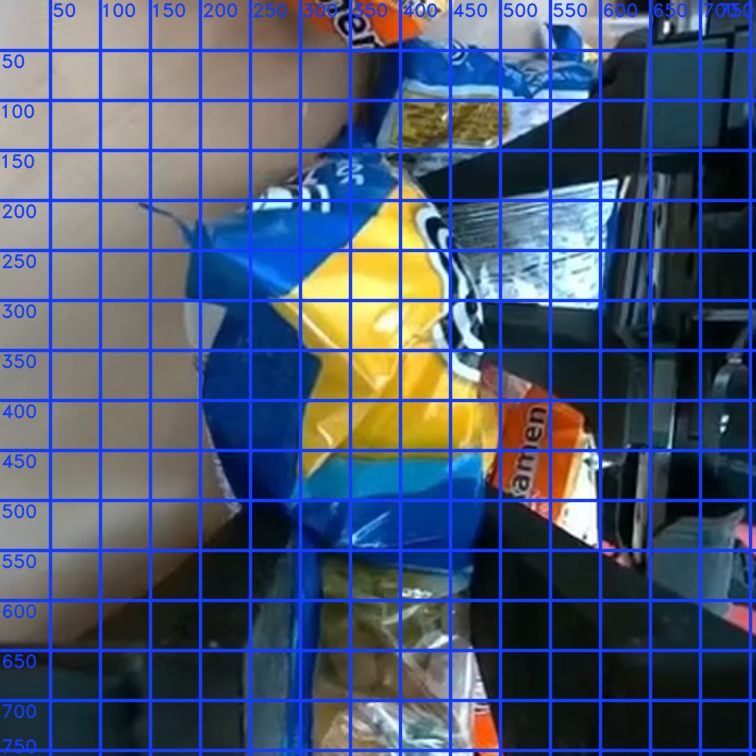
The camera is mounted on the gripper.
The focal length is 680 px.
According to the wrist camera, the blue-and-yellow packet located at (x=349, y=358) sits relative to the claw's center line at 31 mm up.
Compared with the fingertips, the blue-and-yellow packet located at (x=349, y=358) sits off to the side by 6 mm left.
